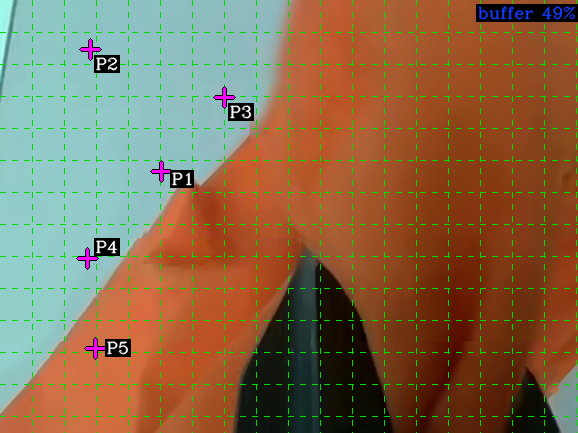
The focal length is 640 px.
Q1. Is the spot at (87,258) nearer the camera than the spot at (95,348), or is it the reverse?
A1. the spot at (95,348)

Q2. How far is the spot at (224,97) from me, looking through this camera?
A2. 9.3 inches

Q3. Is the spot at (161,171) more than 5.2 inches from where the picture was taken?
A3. yes

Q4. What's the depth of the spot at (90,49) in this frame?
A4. 10.4 inches

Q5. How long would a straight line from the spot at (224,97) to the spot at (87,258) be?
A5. 3.0 inches

